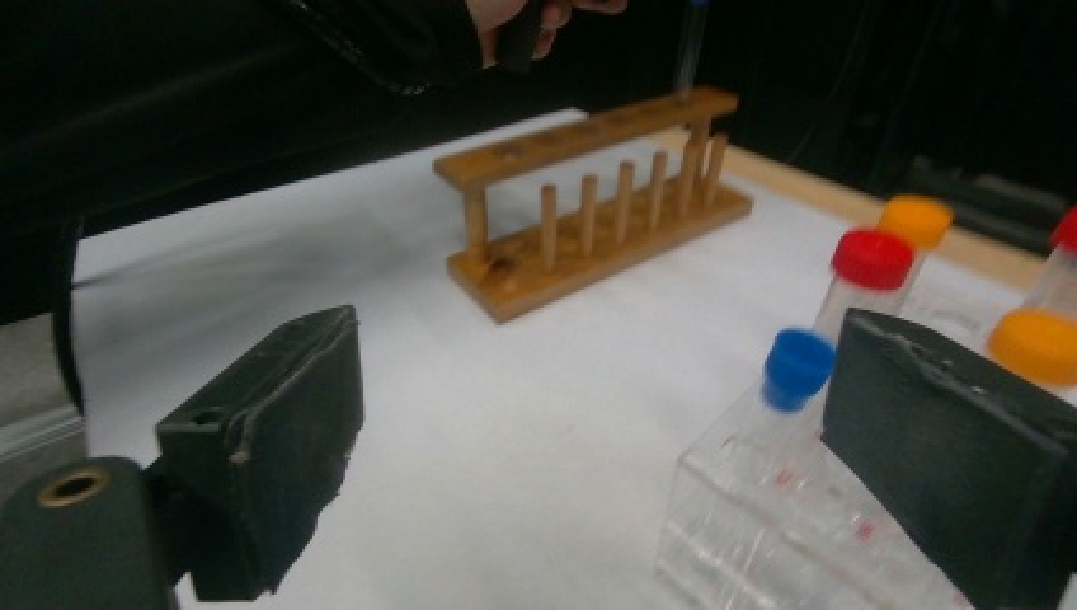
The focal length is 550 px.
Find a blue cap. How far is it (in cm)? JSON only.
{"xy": [798, 367], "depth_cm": 14.1}
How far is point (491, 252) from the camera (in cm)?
37.6
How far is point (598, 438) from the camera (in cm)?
26.9
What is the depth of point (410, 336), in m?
0.332
